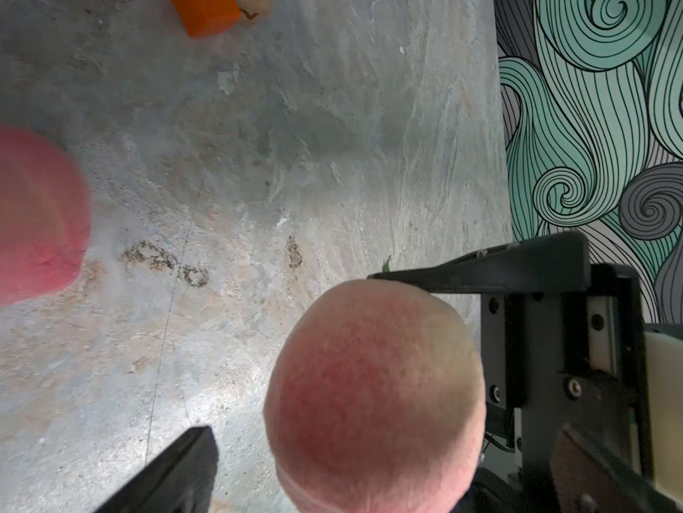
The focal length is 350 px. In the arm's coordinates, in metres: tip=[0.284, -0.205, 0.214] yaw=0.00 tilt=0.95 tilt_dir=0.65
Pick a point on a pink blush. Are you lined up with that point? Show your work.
Pink blush: at (376, 411)
Going straight down, the gripper lands at: (381, 440)
Error right in the picture ≈ -0.001 m
Error up in the picture ≈ 0.008 m
Picture right, in the arm's axes = (cos(yaw), sin(yaw)) = (cos(0.00), sin(0.00)) = (1.000, 0.000)
Picture up, in the arm's axes = (-sin(yaw), cos(yaw)) = (0.000, 1.000)
Move = error right × picture right + error up × picture up = -0.001 × (1.000, 0.000) + 0.008 × (0.000, 1.000) = (-0.001, 0.008) m
Target = tip + move = (0.284, -0.205) + (-0.001, 0.008) = (0.283, -0.197) m
Distance to move = √((-0.001)² + 0.008²) = 0.008 m
Lined up (within 0.02 m)? 0.008 < 0.02, so yes
